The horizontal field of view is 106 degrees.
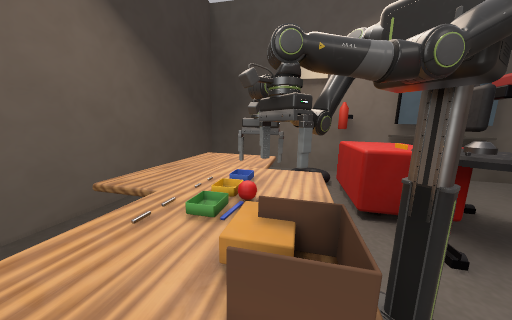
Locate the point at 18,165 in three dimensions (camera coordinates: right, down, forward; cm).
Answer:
(-222.7, 5.2, 183.1)

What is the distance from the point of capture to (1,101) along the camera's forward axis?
1703 millimetres

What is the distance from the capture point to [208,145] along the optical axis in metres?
5.585

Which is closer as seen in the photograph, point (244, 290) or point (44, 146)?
point (244, 290)

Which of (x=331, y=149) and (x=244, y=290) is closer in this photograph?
(x=244, y=290)

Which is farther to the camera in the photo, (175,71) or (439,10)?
(175,71)

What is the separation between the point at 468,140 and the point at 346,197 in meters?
3.642

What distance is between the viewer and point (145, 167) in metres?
3.346

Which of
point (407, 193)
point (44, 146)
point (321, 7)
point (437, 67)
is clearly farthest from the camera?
point (321, 7)

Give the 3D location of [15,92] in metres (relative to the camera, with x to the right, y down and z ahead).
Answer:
(-2.195, -0.616, 1.783)

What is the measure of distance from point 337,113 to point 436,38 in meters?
4.962

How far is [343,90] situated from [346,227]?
0.569m

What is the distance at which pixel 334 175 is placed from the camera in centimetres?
469.2

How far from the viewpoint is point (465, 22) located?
36.6 cm

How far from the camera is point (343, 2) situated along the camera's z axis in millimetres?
4499

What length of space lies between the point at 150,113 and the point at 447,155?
375.8 centimetres

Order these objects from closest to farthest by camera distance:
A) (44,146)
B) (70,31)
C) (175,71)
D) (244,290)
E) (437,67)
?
(244,290)
(437,67)
(44,146)
(70,31)
(175,71)

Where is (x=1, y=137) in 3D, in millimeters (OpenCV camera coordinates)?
(-2237, -198, 1716)

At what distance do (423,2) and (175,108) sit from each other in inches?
162.56

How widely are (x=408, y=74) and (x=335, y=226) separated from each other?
333mm

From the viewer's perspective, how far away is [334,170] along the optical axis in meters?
5.143

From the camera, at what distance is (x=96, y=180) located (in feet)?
8.358

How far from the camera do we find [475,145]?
2009 mm
